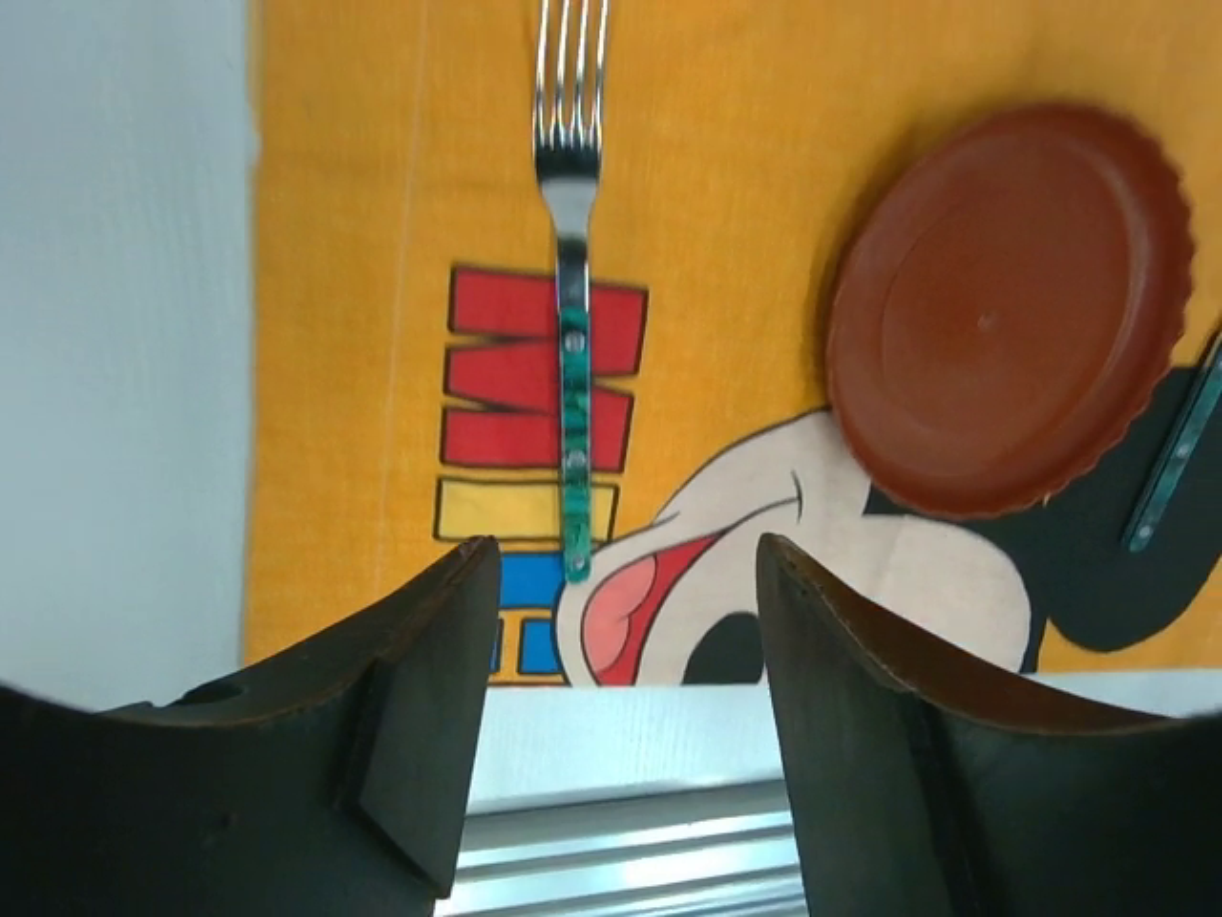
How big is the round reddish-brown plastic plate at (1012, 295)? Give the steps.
Physical size ≈ 17.3 cm
Opposite edges: (881, 486), (1138, 130)
Apparent size = √((1138 - 881)² + (486 - 130)²) = 439 px
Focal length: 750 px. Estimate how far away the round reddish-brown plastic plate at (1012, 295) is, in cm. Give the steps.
Distance = focal length · physical size / apparent size = 750 · 17.3 / 439 = 29.6 cm
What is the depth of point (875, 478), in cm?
32.1
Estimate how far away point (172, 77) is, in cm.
22.4
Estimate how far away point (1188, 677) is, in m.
0.450
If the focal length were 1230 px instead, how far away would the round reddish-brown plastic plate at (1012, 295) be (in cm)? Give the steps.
Distance = focal length · physical size / apparent size = 1230 · 17.3 / 439 = 48.5 cm
